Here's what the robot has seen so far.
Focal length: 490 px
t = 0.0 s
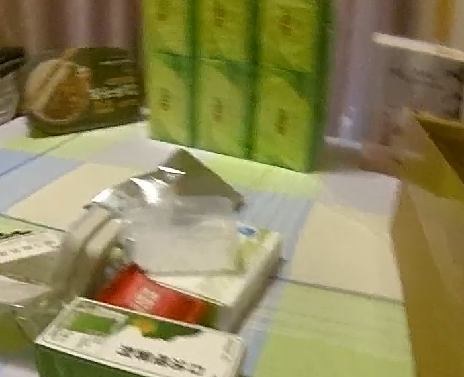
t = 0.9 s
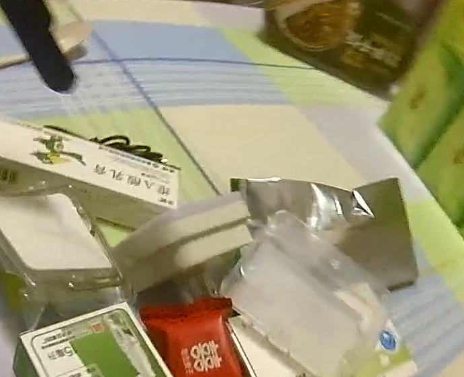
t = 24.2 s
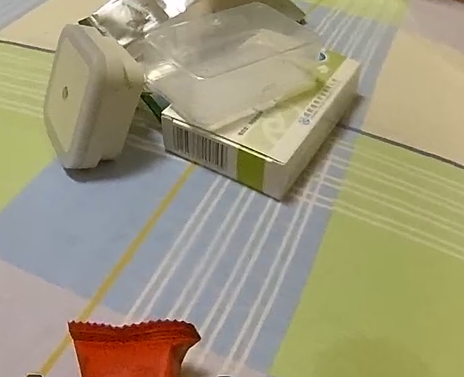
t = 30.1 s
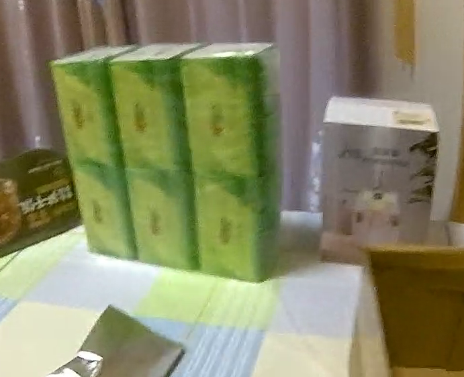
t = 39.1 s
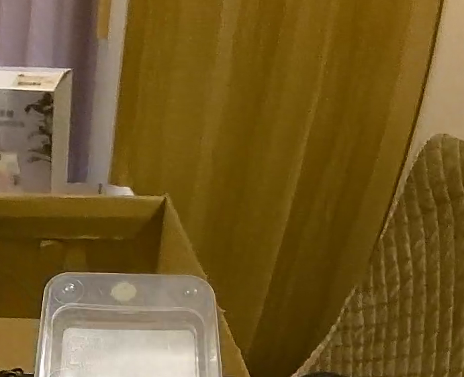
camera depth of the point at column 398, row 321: 72.7cm.
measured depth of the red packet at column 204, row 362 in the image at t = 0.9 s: 20.1cm.
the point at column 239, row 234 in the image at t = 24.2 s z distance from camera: 23.2cm.
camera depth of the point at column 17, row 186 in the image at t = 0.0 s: 53.6cm.
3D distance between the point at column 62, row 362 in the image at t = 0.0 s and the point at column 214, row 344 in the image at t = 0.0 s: 8.6cm.
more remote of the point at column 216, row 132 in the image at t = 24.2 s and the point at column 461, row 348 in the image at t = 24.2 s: The point at column 216, row 132 in the image at t = 24.2 s.
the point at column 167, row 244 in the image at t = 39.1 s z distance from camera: 41.7cm.
